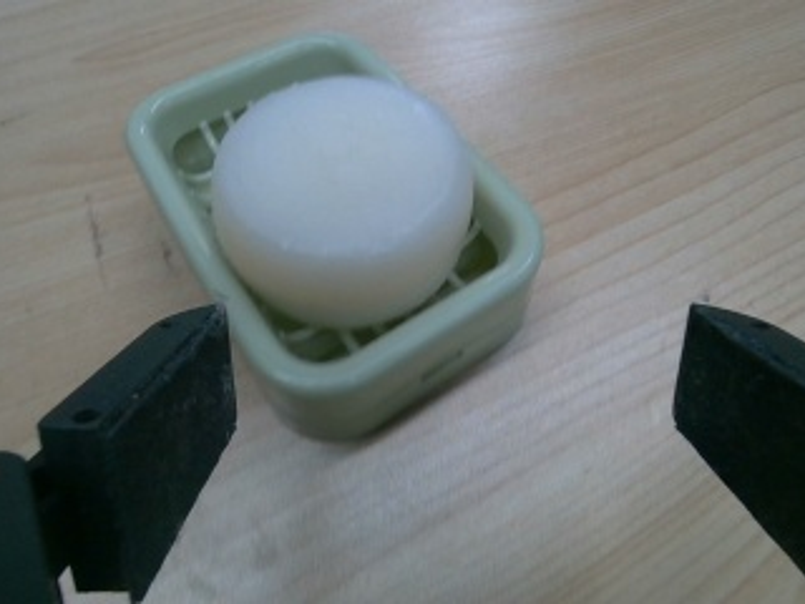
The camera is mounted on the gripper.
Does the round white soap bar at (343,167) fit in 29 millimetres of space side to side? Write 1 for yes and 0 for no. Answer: 0
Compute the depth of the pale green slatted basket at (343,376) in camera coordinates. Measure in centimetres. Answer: 12.4 centimetres
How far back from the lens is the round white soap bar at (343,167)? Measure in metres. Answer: 0.131 metres
